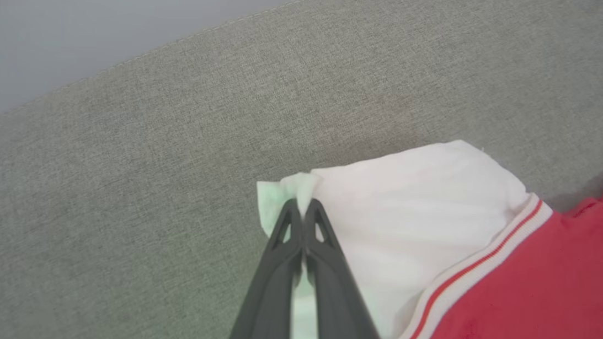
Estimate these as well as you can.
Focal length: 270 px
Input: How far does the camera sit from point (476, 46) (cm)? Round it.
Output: 18cm
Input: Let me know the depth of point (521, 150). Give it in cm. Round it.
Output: 16cm
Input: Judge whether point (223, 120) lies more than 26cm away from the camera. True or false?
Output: False
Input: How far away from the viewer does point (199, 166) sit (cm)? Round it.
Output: 15cm
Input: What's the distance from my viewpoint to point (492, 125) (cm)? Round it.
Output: 16cm
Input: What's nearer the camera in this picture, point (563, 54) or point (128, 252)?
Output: Point (128, 252)
